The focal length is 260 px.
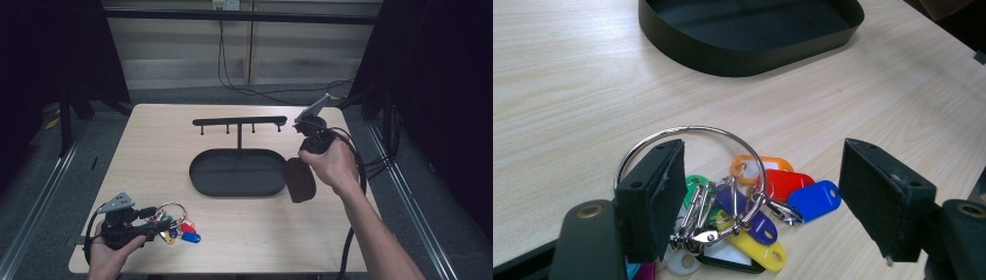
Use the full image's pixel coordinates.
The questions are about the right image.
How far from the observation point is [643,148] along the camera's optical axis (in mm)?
169

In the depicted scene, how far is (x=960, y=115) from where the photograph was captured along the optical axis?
317mm

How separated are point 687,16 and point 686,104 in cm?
11.8

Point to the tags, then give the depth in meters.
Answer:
(813, 198), 0.178 meters

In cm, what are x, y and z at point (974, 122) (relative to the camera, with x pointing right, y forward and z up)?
(29.1, 31.7, 2.1)

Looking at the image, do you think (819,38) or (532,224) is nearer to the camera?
(532,224)

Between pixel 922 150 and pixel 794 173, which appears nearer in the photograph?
pixel 794 173

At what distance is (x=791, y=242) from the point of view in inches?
6.38

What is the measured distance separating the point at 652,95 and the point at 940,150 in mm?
286

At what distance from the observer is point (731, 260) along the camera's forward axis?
14.1 cm

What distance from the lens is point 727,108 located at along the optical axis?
0.690ft

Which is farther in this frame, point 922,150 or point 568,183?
point 922,150

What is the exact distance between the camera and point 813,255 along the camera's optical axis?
0.162m

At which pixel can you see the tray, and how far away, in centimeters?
(748, 54), 21.4 centimeters

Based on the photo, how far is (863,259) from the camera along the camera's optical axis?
0.170 metres

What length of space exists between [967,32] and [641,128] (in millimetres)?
620

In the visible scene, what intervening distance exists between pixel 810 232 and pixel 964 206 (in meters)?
0.116

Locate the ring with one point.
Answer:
(691, 128)

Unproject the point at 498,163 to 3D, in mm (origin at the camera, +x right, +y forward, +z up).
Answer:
(-132, 139, -13)

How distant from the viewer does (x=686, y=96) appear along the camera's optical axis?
205 millimetres
